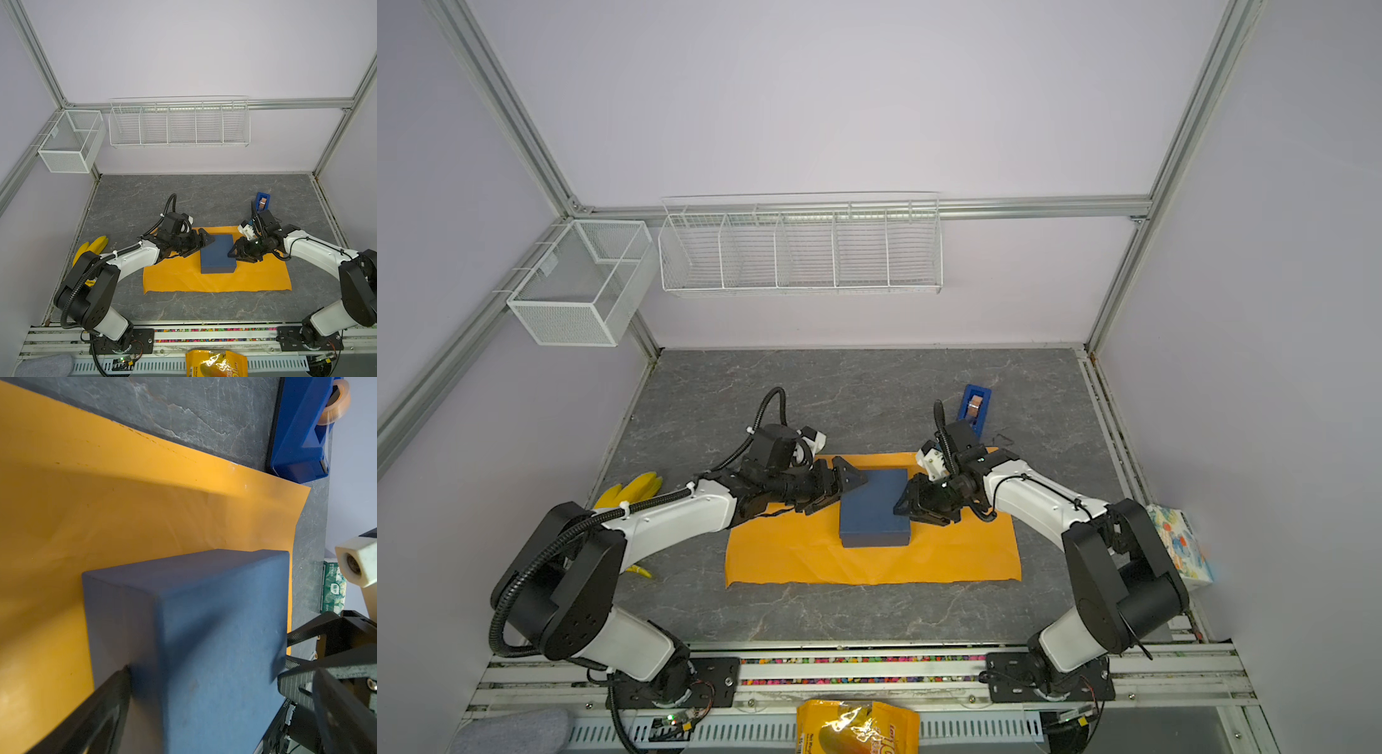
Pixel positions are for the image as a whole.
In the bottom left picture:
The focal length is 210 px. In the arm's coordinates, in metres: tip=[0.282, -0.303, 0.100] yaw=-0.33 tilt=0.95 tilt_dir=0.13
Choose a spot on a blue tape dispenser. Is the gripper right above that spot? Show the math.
Blue tape dispenser: pixel (299, 432)
Where the gripper would land: (201, 678)
Offset right in the picture ≈ 0.210 m
Offset up in the picture ≈ 0.183 m
Picture right, in the arm's axes = (cos(yaw), sin(yaw)) = (cos(-0.33), sin(-0.33)) = (0.946, -0.324)
Picture up, in the arm's axes = (-sin(yaw), cos(yaw)) = (0.324, 0.946)
Move = offset right · picture right + offset up · picture up = 0.210 · (0.946, -0.324) + 0.183 · (0.324, 0.946) = (0.258, 0.105) m
Goal = tip + move = (0.282, -0.303) + (0.258, 0.105) = (0.540, -0.198) m
Length of the move = √(0.258² + 0.105²) = 0.279 m
Lined up (within 0.02 m)? 0.279 ≥ 0.02, so no
